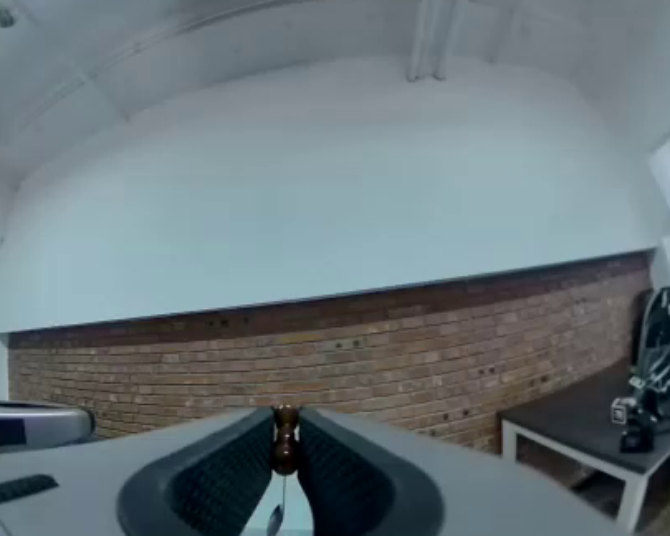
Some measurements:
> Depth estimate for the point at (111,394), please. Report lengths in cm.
100.7
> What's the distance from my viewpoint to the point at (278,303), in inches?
42.2
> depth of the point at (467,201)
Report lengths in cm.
120.2
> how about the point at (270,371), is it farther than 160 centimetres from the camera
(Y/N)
N.
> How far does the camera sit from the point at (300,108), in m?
1.383
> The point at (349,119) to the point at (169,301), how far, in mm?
1390
